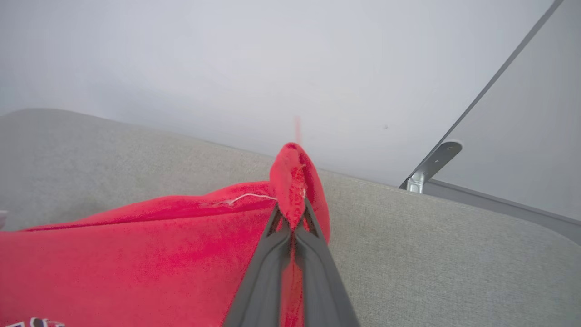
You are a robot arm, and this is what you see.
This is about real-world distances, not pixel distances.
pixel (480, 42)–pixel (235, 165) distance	354mm.
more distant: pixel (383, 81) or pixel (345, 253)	Pixel (383, 81).
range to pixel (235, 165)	342mm.
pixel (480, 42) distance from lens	255mm.
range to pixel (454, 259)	270mm.
